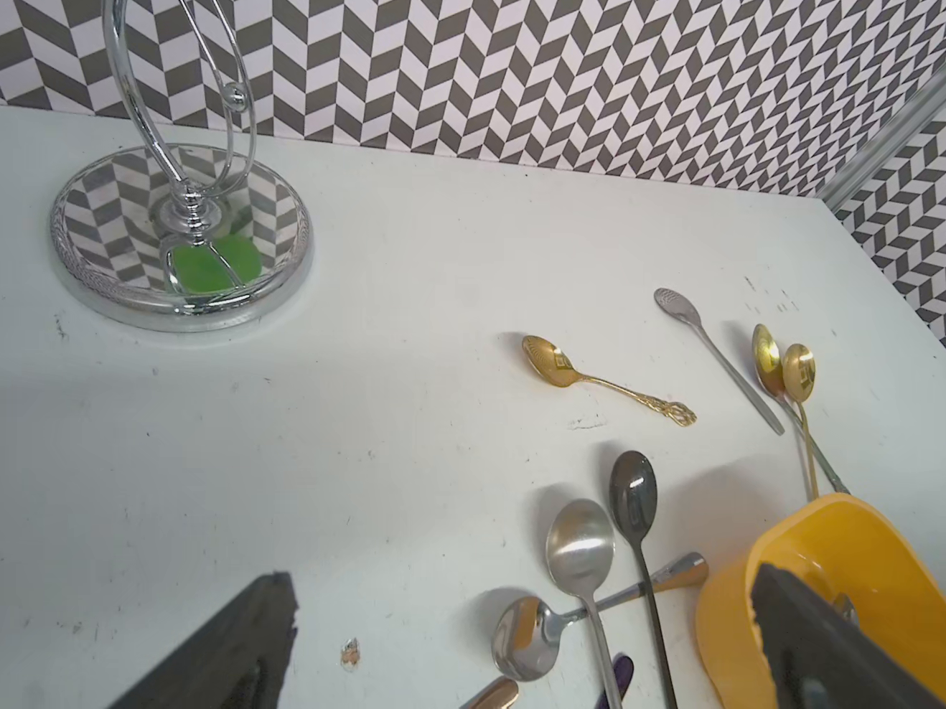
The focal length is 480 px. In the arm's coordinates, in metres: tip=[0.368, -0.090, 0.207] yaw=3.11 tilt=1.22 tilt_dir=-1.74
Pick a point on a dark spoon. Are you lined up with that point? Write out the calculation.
Dark spoon: at (634, 489)
Going straight down, the gripper lands at: (364, 693)
Offset right in the picture ≈ 0.161 m
Offset up in the picture ≈ 0.109 m
Picture right, in the arm's axes = (cos(yaw), sin(yaw)) = (cos(3.11), sin(3.11)) = (-1.000, 0.032)
Picture up, in the arm's axes = (-sin(yaw), cos(yaw)) = (-0.032, -1.000)
Move = offset right × picture right + offset up × picture up = 0.161 × (-1.000, 0.032) + 0.109 × (-0.032, -1.000) = (-0.164, -0.104) m
Goal = tip + move = (0.368, -0.090) + (-0.164, -0.104) = (0.204, -0.194) m
Length of the move = √((-0.164)² + (-0.104)²) = 0.194 m
Lined up (within 0.02 m)? 0.194 ≥ 0.02, so no
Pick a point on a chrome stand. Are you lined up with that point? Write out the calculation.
Chrome stand: at (182, 236)
Going straight down, the gripper lands at: (364, 693)
Offset right in the picture ≈ -0.167 m
Offset up in the picture ≈ 0.229 m
Picture right, in the arm's axes = (cos(yaw), sin(yaw)) = (cos(3.11), sin(3.11)) = (-1.000, 0.032)
Picture up, in the arm's axes = (-sin(yaw), cos(yaw)) = (-0.032, -1.000)
Move = offset right × picture right + offset up × picture up = -0.167 × (-1.000, 0.032) + 0.229 × (-0.032, -1.000) = (0.160, -0.234) m
Goal = tip + move = (0.368, -0.090) + (0.160, -0.234) = (0.528, -0.324) m
Length of the move = √(0.160² + (-0.234)²) = 0.283 m
Lined up (within 0.02 m)? 0.283 ≥ 0.02, so no
